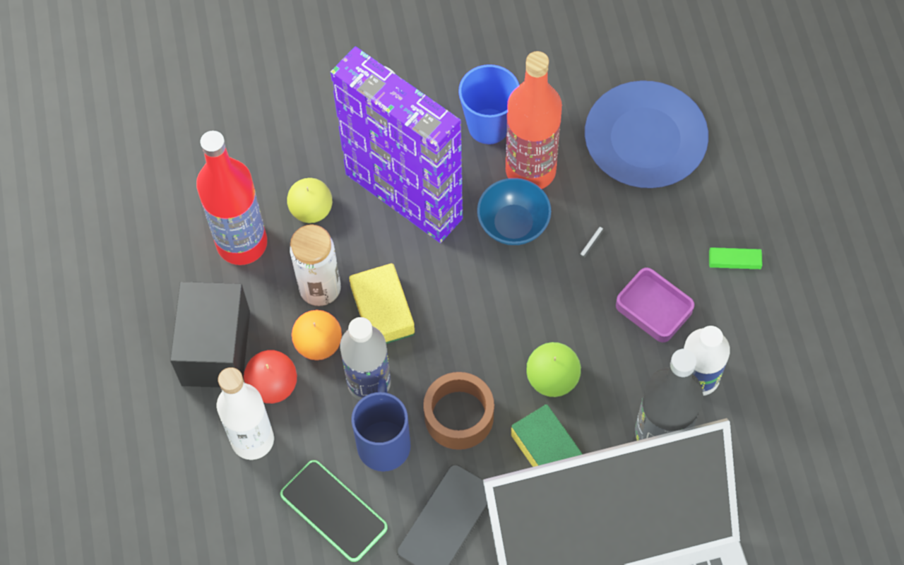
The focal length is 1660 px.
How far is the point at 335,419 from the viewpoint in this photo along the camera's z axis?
234.8 centimetres

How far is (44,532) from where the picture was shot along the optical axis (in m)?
2.285

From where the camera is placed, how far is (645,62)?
2.590 meters

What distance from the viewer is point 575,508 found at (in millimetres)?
2170

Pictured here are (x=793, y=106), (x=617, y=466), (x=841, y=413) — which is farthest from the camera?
(x=793, y=106)

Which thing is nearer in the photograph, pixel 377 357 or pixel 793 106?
pixel 377 357

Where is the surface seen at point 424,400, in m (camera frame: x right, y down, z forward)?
(-0.038, 0.164, 2.307)

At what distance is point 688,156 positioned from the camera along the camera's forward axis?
2505mm

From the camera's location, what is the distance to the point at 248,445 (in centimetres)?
227.2

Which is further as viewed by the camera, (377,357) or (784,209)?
(784,209)

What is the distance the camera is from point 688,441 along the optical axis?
2.153 meters

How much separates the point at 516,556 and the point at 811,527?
417 millimetres

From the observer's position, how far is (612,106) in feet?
8.347

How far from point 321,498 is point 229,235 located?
0.396m

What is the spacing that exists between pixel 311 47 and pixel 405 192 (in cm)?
35.3

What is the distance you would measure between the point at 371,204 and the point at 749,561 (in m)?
0.760

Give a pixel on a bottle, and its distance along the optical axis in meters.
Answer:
[708, 356], 2.253 meters

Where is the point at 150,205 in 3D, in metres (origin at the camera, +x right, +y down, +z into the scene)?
(-0.454, -0.115, 2.496)
